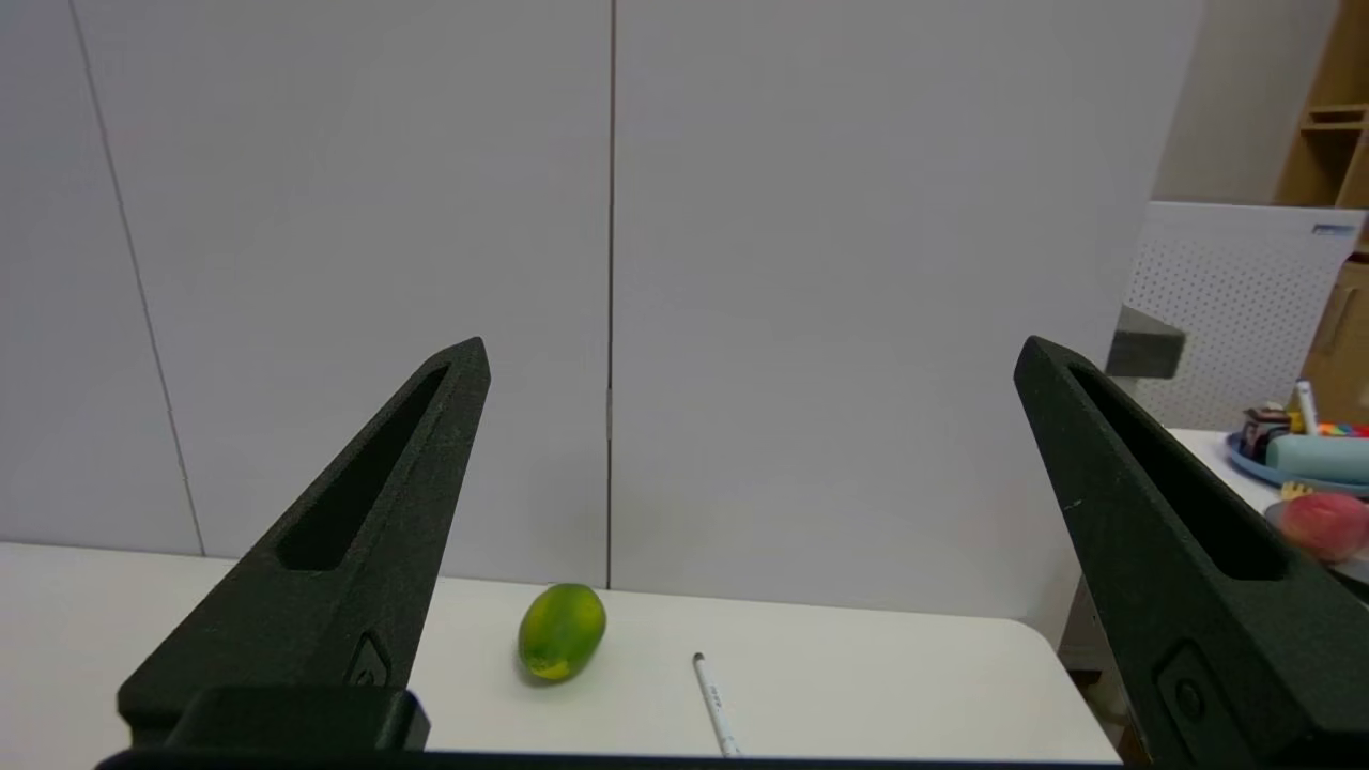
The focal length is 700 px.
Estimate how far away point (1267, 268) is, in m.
1.161
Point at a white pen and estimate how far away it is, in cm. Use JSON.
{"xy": [716, 706], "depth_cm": 53.4}
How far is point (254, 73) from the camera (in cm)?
50.1
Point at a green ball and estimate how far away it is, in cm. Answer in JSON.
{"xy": [562, 630], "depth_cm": 53.4}
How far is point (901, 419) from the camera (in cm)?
57.8
